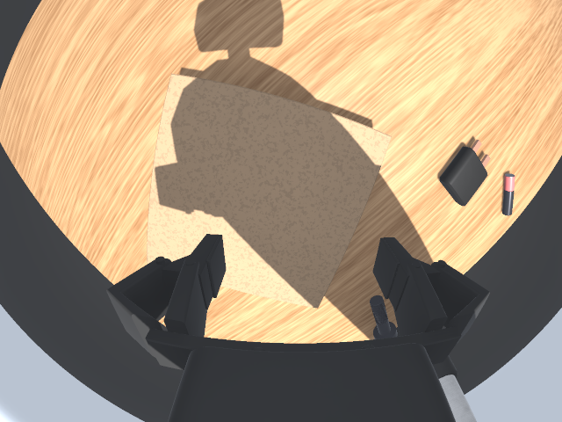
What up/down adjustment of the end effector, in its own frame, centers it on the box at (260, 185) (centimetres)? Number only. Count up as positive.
2.3

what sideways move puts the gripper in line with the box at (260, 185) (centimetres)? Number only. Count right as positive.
-2.7

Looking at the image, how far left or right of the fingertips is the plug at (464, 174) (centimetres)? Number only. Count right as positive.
16.3

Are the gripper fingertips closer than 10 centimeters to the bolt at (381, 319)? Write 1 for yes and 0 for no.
0

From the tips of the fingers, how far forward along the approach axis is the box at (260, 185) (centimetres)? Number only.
5.3

